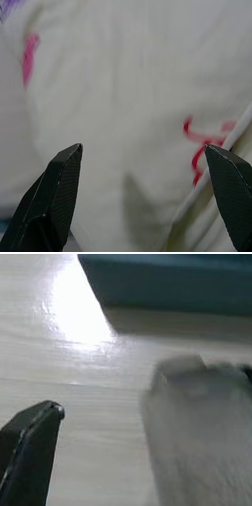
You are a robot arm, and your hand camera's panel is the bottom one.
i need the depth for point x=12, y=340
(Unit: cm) 57.8 cm
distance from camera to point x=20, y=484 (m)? 0.082 m
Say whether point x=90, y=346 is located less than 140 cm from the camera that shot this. yes
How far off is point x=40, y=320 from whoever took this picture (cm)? 57.8 cm
